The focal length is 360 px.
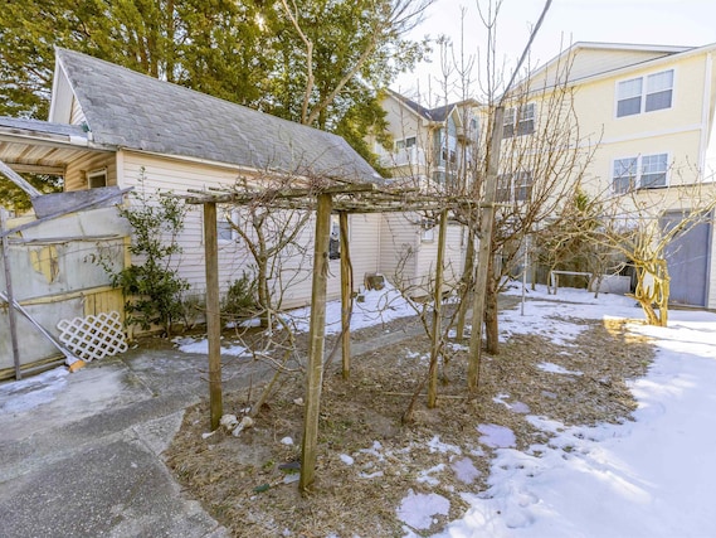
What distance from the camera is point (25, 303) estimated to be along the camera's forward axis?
480 cm

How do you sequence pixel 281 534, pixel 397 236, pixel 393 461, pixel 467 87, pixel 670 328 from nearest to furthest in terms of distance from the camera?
pixel 281 534
pixel 393 461
pixel 467 87
pixel 670 328
pixel 397 236

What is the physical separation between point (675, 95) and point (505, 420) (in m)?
14.4

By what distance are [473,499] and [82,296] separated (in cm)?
591

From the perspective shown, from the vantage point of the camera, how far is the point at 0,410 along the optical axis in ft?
12.5

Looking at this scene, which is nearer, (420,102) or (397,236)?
(420,102)

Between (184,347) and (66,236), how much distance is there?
2.43 metres

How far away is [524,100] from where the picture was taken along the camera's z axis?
17.9ft

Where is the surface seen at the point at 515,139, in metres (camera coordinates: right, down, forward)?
(2.14, -1.76, 4.89)

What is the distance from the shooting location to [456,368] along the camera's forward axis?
17.0 ft

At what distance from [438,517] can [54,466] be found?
121 inches

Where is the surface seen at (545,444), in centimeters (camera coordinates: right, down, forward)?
(172, 160, 331)

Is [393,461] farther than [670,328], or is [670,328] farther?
[670,328]

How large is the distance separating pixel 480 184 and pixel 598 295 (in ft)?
27.9

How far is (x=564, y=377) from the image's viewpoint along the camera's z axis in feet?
16.1

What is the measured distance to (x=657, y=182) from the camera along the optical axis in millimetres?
12578

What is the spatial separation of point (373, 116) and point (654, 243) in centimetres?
1176

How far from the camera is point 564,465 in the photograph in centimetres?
294

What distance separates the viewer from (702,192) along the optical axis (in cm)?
866

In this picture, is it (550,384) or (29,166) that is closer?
(550,384)

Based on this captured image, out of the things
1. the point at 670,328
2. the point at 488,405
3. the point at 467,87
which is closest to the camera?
the point at 488,405

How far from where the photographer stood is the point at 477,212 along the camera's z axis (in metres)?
4.43

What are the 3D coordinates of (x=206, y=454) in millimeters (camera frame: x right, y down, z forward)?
(-1295, 1584, 3042)
